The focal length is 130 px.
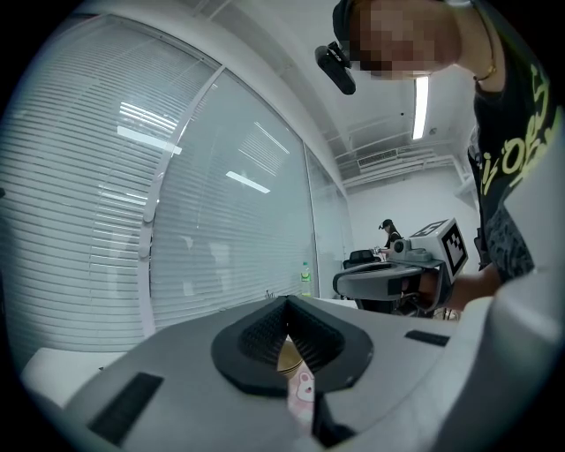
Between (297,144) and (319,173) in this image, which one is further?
(319,173)

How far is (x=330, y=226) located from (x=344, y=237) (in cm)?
76.8

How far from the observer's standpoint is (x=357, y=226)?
116.87 inches

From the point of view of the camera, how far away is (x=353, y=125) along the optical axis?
2089 millimetres

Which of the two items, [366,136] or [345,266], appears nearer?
[345,266]

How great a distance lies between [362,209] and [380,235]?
76.5 centimetres

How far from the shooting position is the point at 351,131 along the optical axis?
2.197 meters

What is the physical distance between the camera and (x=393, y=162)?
2241mm

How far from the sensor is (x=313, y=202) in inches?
50.13

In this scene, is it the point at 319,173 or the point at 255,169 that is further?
the point at 319,173

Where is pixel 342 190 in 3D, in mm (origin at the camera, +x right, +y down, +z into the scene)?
(1348, -869, 2856)

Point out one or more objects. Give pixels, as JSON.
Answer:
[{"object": "bowl", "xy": [285, 355]}]

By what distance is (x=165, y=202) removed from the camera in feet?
1.105

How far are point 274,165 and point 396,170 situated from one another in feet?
10.256

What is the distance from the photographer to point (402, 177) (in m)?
2.594

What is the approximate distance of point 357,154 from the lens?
285.2 cm

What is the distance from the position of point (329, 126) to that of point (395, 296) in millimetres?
3152

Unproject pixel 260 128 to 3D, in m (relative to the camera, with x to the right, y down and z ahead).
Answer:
(-0.168, -0.710, 0.810)
